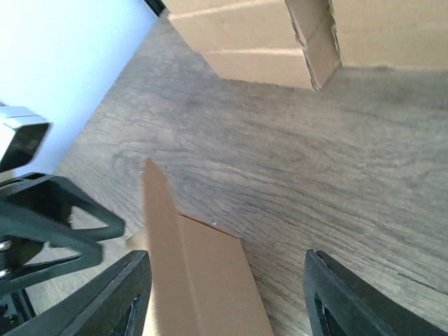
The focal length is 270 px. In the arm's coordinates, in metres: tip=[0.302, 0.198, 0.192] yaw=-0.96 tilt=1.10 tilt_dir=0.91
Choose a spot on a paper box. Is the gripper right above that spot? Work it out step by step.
Paper box: pixel (306, 66)
Where the gripper would land: (336, 313)
Error right in the picture ≈ 0.030 m, ignoring height (the point only appears left of the landing spot because of the viewpoint)
Error up in the picture ≈ 0.240 m
Picture right, in the arm's axes = (cos(yaw), sin(yaw)) = (cos(-0.96), sin(-0.96)) = (0.574, -0.819)
Picture up, in the arm's axes = (-sin(yaw), cos(yaw)) = (0.819, 0.574)
Move = error right * picture right + error up * picture up = 0.030 * (0.574, -0.819) + 0.240 * (0.819, 0.574) = (0.214, 0.113) m
New position = tip + move = (0.302, 0.198) + (0.214, 0.113) = (0.516, 0.311) m
Length of the move = sqrt(0.214^2 + 0.113^2) = 0.242 m
Lined up (within 0.02 m)? 0.242 >= 0.02, so no
